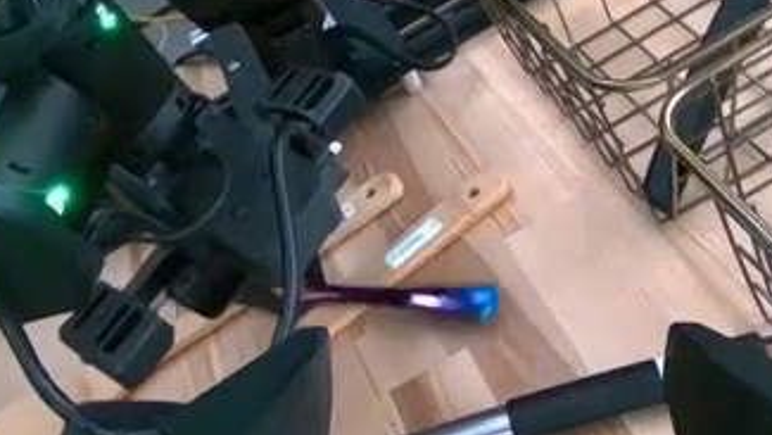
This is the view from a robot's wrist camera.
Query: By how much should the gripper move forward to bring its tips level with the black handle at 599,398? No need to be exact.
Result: Approximately 7 inches
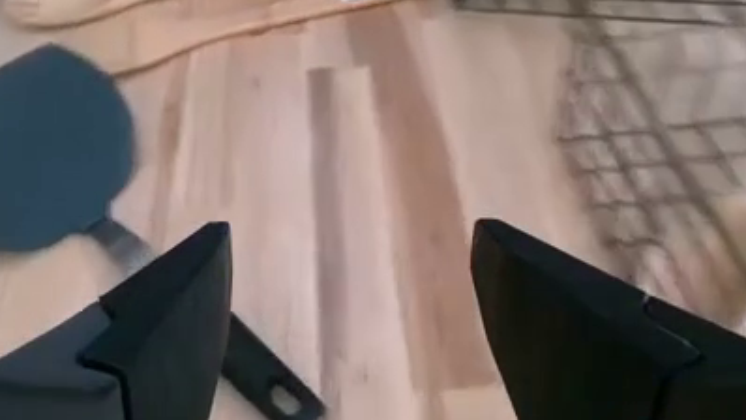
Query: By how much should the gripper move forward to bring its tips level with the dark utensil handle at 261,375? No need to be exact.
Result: Approximately 5 inches
